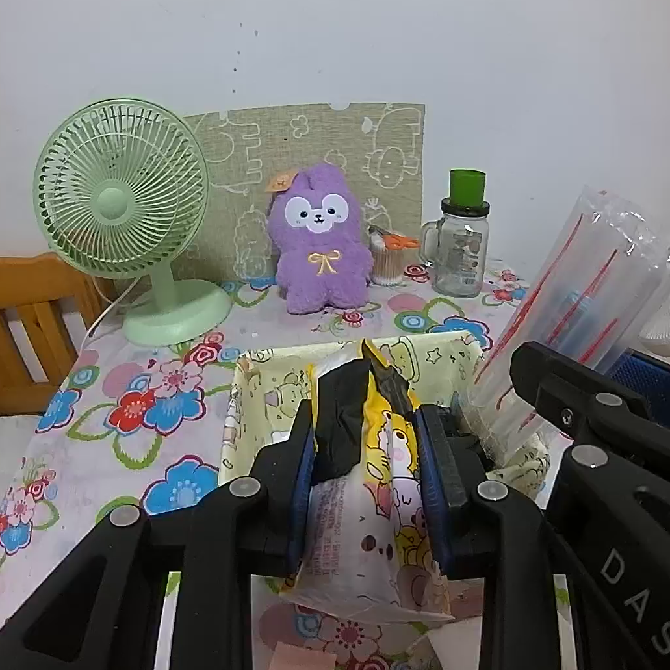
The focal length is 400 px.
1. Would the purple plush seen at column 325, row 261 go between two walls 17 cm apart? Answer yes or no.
Yes
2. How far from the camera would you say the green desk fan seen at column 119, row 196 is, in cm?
Depth: 35.0 cm.
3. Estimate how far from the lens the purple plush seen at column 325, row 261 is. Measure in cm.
About 54.1 cm from the camera.
